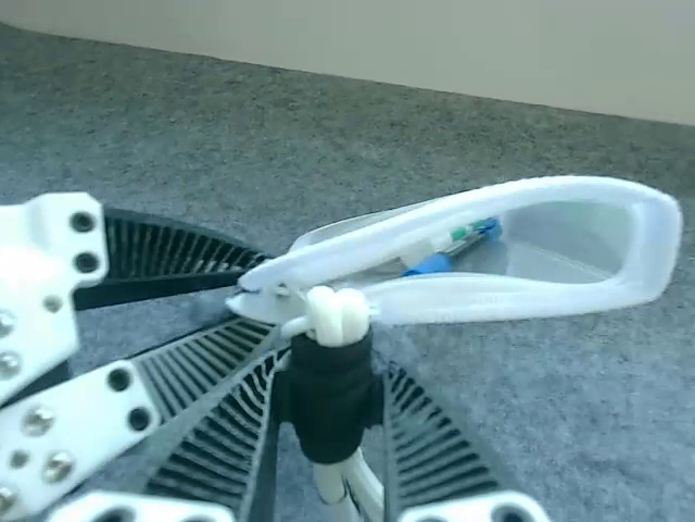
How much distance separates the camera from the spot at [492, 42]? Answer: About 44.2 centimetres.
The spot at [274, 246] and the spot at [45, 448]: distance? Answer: About 24.4 centimetres.
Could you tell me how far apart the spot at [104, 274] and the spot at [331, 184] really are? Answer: About 26.9 centimetres.
